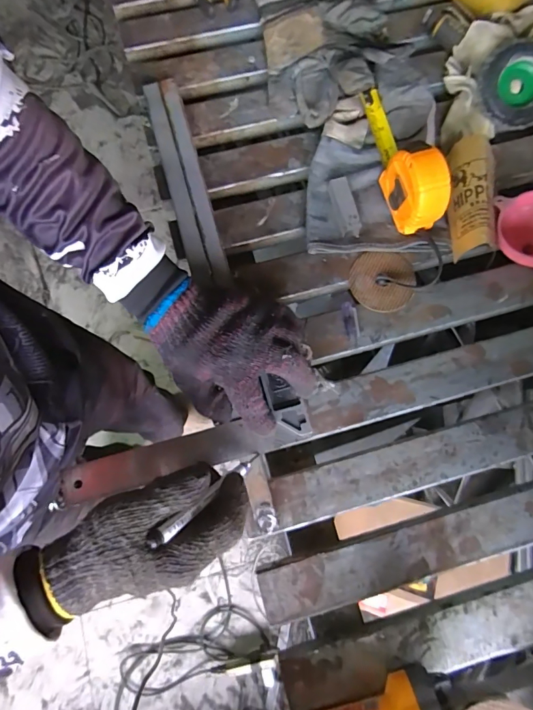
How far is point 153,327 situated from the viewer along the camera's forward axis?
37.0 cm

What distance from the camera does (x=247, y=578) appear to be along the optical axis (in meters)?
1.15

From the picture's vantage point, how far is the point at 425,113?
1.499 feet

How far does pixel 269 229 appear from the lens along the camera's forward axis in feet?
1.54

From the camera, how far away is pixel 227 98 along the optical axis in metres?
0.51

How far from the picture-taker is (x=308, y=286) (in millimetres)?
452

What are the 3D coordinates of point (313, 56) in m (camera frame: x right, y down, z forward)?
(0.056, -0.355, 0.485)

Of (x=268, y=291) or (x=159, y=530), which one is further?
(x=268, y=291)

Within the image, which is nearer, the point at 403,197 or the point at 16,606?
the point at 16,606

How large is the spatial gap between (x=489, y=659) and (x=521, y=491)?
15.2 centimetres

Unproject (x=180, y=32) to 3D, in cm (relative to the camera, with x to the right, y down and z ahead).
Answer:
(-11.3, -42.5, 53.7)

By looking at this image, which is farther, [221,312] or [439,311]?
[439,311]

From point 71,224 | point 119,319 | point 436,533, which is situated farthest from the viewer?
point 119,319

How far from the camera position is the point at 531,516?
39.5cm

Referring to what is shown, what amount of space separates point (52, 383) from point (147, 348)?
0.85 meters

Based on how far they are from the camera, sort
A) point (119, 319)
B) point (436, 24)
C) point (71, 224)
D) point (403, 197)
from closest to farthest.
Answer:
point (71, 224), point (403, 197), point (436, 24), point (119, 319)

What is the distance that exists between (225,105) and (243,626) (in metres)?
1.22

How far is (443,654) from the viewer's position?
36.6cm

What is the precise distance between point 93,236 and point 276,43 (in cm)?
38.1

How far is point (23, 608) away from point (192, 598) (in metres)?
0.99

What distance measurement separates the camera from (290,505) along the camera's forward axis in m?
0.40

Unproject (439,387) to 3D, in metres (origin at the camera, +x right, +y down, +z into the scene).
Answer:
(0.181, 0.034, 0.425)

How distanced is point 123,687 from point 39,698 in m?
0.22
